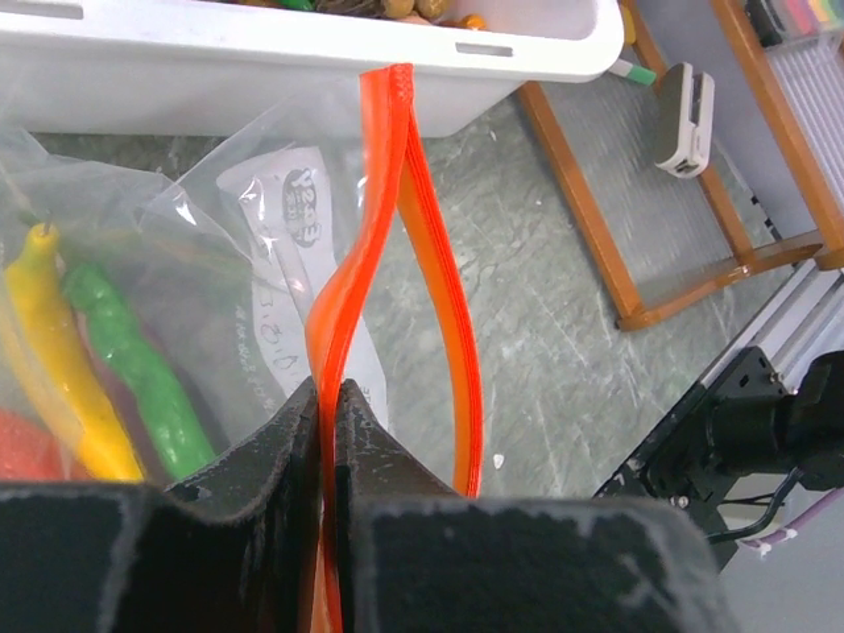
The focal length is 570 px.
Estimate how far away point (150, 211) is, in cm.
34.0
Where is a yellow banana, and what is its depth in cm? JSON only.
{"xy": [38, 332], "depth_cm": 30.5}
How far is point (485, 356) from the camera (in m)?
0.426
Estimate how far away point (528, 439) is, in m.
0.425
